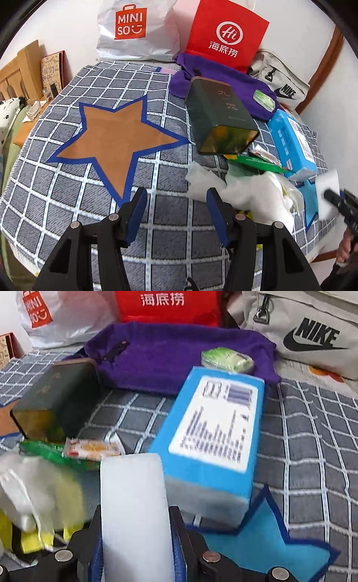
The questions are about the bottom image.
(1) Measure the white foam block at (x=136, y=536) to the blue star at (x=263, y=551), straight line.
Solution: Somewhere around 14.2 centimeters.
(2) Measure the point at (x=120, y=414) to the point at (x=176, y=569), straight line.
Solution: Somewhere around 25.6 centimeters.
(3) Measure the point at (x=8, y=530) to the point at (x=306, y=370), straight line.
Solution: Somewhere around 53.1 centimeters.
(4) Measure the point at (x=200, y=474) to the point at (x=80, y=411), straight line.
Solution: Somewhere around 19.2 centimeters.
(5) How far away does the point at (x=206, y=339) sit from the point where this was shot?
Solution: Maybe 44.0 centimeters.
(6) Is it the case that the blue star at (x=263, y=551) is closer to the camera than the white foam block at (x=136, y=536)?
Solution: No.
